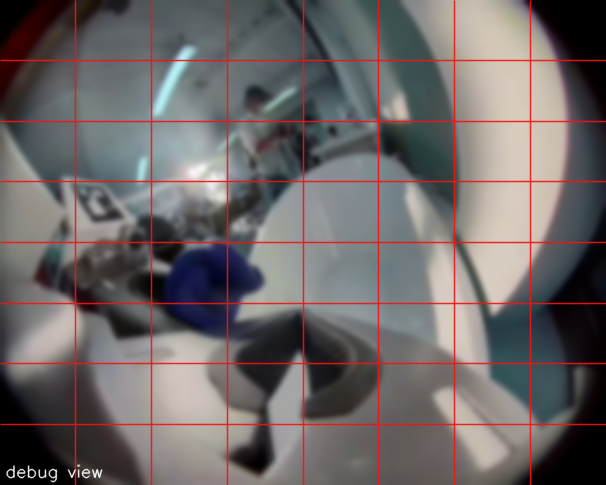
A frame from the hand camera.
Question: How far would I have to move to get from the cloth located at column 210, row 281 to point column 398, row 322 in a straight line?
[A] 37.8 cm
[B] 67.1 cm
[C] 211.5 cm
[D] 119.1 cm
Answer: B

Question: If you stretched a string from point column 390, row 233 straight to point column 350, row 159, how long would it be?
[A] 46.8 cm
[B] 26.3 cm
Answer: A

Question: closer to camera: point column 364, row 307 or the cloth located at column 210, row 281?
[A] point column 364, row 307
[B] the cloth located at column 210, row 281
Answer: B

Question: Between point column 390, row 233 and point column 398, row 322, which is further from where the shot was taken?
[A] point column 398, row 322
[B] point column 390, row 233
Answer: B

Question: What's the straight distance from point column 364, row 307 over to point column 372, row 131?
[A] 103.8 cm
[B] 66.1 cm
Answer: A

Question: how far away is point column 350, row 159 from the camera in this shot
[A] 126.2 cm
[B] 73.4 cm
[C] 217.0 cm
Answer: B

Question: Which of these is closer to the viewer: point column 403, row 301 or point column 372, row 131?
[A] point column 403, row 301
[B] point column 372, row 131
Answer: A

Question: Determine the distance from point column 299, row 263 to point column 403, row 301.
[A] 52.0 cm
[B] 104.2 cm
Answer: A

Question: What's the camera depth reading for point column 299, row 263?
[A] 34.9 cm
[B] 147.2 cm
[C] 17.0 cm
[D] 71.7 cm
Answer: D

